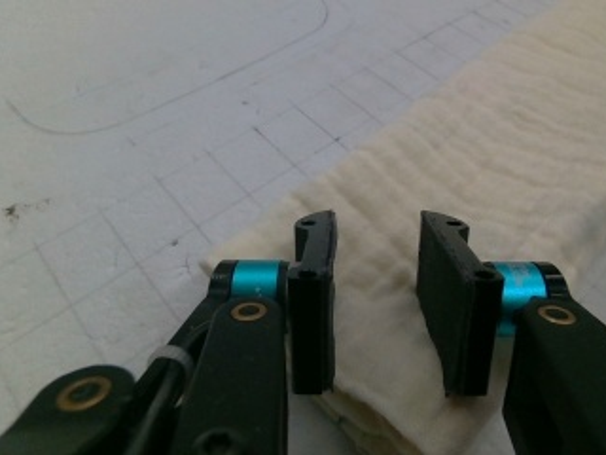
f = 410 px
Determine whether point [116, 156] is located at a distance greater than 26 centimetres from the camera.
no

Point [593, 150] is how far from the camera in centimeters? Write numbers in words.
thirteen centimetres

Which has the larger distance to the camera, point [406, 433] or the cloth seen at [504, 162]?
the cloth seen at [504, 162]

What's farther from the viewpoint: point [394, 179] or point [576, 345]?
point [394, 179]

